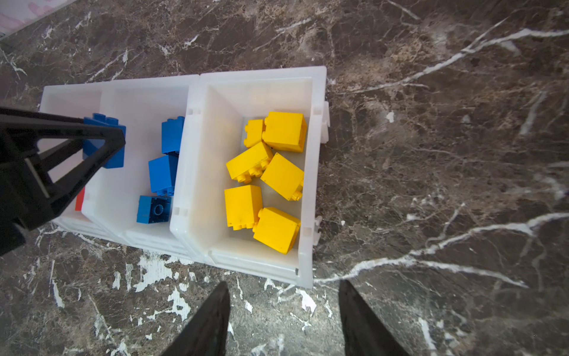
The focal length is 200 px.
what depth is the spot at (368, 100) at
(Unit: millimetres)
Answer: 225 millimeters
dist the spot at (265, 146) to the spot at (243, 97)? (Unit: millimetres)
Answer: 52 millimeters
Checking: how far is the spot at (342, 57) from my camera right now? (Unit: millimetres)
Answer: 238 millimeters
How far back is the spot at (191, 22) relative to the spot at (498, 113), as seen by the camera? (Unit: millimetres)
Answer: 118 millimeters
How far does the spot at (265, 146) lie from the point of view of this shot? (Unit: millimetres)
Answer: 220 millimeters
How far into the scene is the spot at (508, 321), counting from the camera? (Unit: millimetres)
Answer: 174 millimeters
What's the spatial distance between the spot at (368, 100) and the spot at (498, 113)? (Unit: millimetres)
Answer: 118 millimeters
